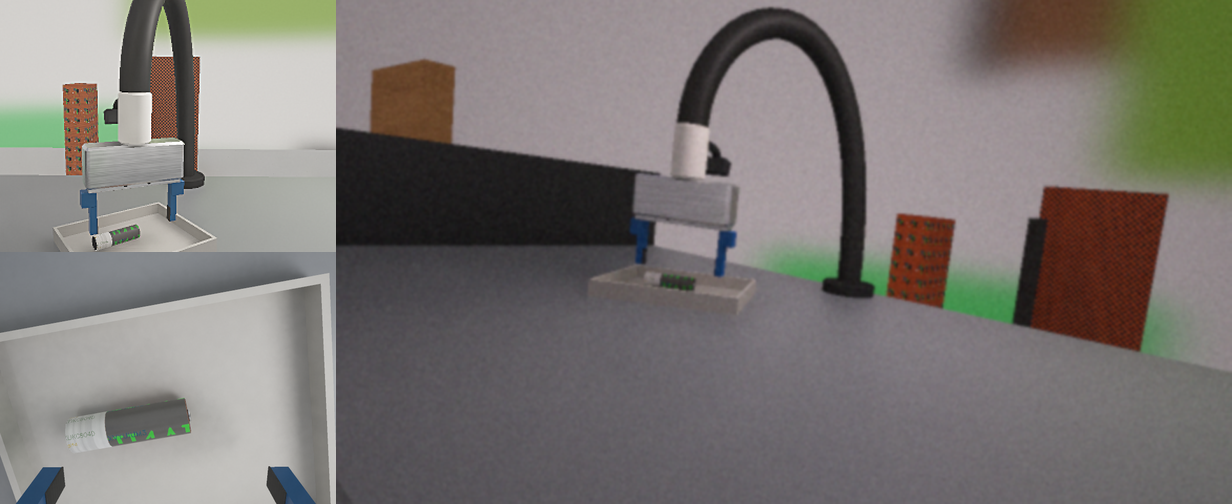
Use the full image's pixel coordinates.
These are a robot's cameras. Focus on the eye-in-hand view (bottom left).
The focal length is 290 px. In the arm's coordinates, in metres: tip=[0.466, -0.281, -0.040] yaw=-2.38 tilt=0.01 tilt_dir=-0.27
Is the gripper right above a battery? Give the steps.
Battery: pixel (128, 426)
Spot straight below the gripper: (166, 446)
Gap right in the picture ≈ -0.021 m
Gap up in the picture ≈ 0.023 m
Picture right, in the arm's axes = (cos(yaw), sin(yaw)) = (cos(-2.38), sin(-2.38)) = (-0.724, -0.690)
Picture up, in the arm's axes = (-sin(yaw), cos(yaw)) = (0.690, -0.724)
Move = gap right × picture right + gap up × picture up = -0.021 × (-0.724, -0.690) + 0.023 × (0.690, -0.724) = (0.031, -0.002) m
Target = tip + move = (0.466, -0.281) + (0.031, -0.002) = (0.497, -0.283) m
Length of the move = √(0.031² + (-0.002)²) = 0.031 m
Lined up (within 0.02 m)? 0.031 ≥ 0.02, so no
